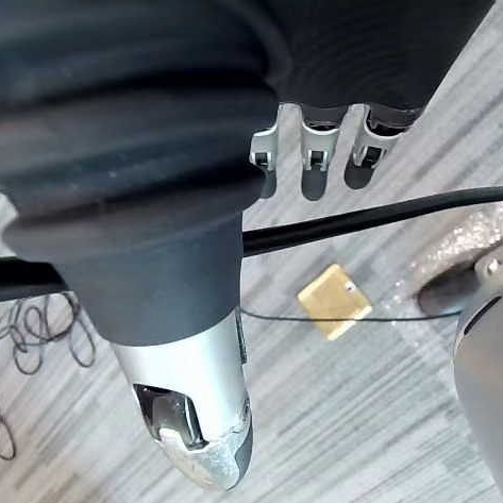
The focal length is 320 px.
[INFO] the square brass floor plate located at column 334, row 302 grasp width: 11.3 cm.
[INFO] estimated depth of the square brass floor plate located at column 334, row 302: 66.6 cm.
